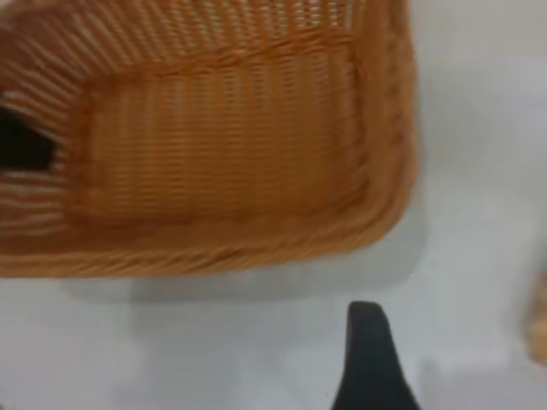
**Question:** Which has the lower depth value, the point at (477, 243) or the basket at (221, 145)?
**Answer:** The point at (477, 243).

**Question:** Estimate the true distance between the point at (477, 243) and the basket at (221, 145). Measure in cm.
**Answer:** 20.5 cm.

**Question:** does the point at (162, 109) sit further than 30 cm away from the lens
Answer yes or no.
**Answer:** Yes.

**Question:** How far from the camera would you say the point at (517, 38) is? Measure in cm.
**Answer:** 39.1 cm.

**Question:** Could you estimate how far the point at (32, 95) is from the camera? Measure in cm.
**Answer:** 41.9 cm.

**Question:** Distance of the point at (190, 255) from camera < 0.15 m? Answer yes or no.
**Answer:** No.

